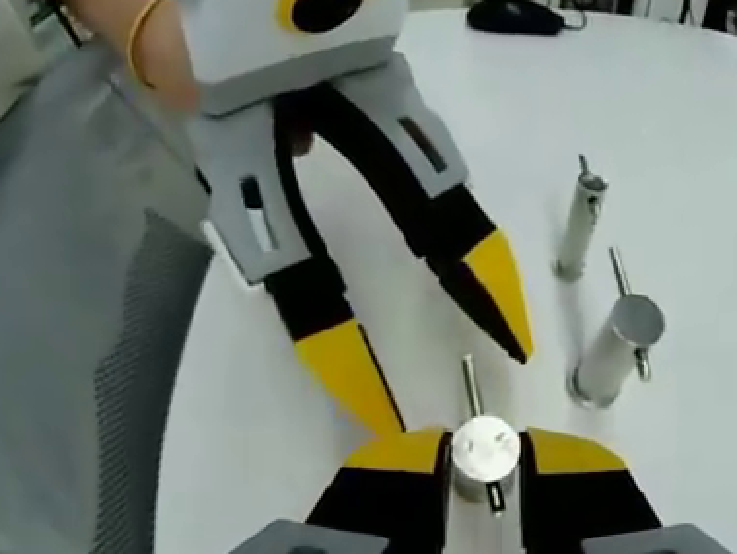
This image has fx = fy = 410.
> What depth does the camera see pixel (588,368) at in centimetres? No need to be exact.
14 centimetres
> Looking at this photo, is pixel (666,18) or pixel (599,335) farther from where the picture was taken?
pixel (666,18)
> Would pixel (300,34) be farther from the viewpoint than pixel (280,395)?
no
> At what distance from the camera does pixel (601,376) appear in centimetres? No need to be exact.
13 centimetres
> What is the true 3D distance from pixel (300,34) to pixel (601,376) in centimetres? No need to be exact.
16 centimetres
